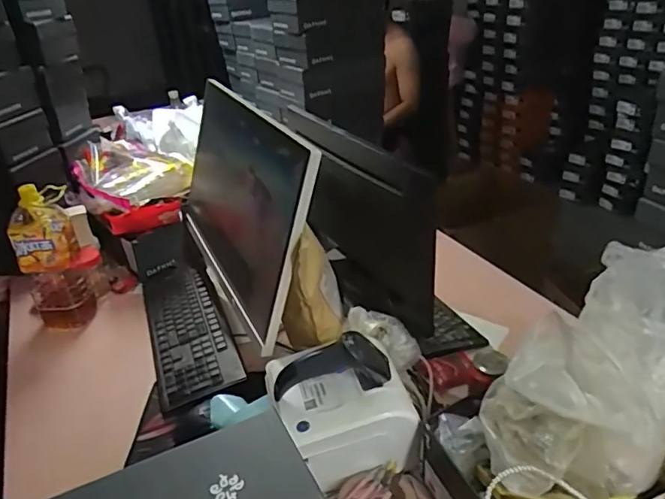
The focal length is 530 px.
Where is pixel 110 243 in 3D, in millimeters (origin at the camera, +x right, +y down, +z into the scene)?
(-486, -14, 1165)

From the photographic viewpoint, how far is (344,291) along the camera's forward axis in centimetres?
112.4

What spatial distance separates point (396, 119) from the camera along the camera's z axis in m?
2.643

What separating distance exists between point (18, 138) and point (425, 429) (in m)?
0.972

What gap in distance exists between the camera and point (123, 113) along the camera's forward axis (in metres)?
1.856

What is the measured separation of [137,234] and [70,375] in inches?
12.64

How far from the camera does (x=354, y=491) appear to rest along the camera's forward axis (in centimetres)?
69.7

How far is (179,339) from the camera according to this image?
100.7 cm

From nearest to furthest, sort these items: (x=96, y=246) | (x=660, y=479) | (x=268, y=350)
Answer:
1. (x=660, y=479)
2. (x=268, y=350)
3. (x=96, y=246)

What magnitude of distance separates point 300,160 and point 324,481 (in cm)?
43.8

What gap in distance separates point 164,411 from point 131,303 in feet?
1.268

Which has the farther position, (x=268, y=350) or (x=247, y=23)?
(x=247, y=23)

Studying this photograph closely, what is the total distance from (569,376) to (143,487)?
18.84 inches

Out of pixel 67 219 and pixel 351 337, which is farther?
pixel 67 219

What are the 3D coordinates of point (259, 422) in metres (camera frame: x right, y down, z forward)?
(-0.083, 0.198, 0.609)

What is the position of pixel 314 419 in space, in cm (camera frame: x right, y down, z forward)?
(-2.4, 22.5, 70.4)

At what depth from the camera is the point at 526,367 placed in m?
0.601

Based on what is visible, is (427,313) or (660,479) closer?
(660,479)

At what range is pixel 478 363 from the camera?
2.621 ft

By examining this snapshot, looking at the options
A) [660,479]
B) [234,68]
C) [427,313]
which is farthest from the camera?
[234,68]

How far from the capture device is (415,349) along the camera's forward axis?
0.902 m

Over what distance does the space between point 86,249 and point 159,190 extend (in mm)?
234

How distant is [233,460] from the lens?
0.565 m
